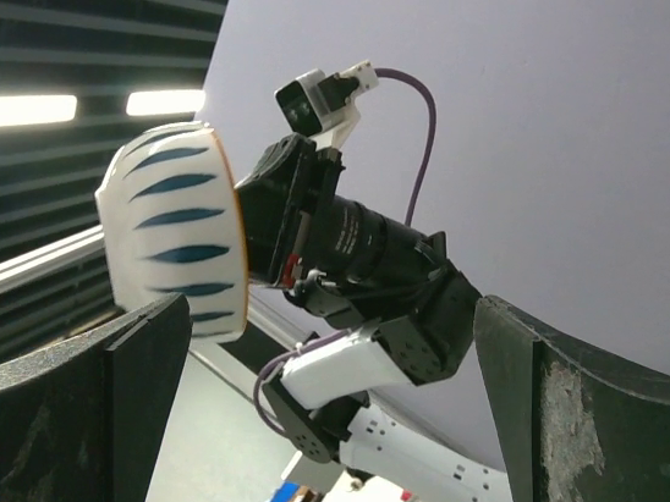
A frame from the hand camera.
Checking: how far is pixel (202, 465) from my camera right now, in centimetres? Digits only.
316.7
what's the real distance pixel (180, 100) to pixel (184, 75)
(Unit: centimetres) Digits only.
14.4
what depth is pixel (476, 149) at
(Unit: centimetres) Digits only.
65.1
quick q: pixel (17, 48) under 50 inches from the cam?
No.
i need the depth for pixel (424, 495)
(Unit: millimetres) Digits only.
507
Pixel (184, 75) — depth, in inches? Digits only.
105.9
